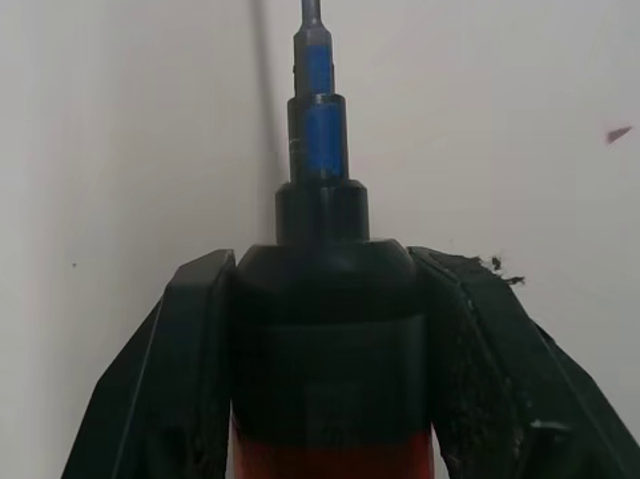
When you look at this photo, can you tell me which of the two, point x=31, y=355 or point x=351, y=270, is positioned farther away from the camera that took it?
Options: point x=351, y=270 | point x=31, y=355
point x=31, y=355
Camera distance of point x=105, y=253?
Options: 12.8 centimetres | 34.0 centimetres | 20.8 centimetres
12.8 centimetres
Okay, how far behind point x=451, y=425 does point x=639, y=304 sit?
2.6 centimetres
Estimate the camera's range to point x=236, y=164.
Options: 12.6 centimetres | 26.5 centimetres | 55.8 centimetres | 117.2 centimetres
12.6 centimetres
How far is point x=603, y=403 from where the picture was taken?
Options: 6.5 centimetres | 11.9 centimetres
6.5 centimetres
